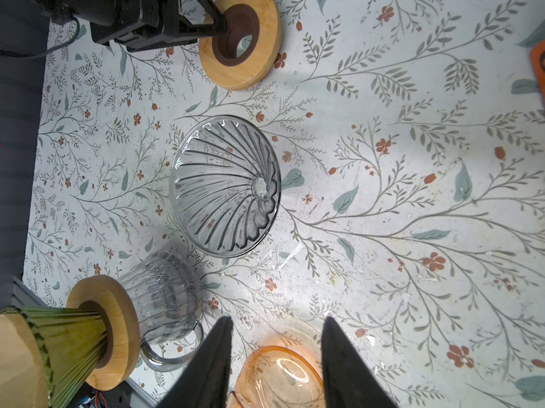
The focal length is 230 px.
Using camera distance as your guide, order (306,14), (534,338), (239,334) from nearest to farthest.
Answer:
(534,338)
(306,14)
(239,334)

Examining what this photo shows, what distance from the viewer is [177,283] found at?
10.76 inches

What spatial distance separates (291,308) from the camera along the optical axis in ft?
0.843

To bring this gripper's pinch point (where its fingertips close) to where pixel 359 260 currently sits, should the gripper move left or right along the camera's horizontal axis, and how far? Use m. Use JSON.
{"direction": "right", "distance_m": 0.085}

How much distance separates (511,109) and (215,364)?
25.6cm

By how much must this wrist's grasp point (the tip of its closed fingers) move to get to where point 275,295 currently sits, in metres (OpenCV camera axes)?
(0.002, 0.050, 0.169)

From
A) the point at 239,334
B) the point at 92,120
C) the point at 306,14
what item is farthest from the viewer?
the point at 92,120

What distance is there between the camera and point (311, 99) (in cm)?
23.9

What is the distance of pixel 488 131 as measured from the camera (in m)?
0.180

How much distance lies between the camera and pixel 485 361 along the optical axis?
0.614ft

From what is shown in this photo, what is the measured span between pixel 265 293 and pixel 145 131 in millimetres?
279

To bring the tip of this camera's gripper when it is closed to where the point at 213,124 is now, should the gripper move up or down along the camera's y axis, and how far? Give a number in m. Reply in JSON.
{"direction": "up", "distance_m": 0.111}

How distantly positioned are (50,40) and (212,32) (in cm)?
43.9

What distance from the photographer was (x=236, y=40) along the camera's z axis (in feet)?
0.876

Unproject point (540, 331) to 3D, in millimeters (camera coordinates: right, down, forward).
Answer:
(204, 91, 172)

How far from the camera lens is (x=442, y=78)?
191 mm

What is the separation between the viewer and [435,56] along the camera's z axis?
193 mm

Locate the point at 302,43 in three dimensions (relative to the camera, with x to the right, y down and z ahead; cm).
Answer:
(3.3, -16.1, 24.1)

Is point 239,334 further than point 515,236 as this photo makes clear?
Yes

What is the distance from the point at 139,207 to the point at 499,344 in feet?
1.420

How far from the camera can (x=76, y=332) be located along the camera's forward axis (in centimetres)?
19.2

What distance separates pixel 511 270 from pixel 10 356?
0.366 metres

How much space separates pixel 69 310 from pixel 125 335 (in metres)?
0.051

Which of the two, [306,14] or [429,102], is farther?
[306,14]

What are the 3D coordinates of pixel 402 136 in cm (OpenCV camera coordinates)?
(11.9, -5.8, 20.6)

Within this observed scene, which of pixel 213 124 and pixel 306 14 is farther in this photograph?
pixel 306 14

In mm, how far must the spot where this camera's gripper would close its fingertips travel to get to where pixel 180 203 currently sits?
157
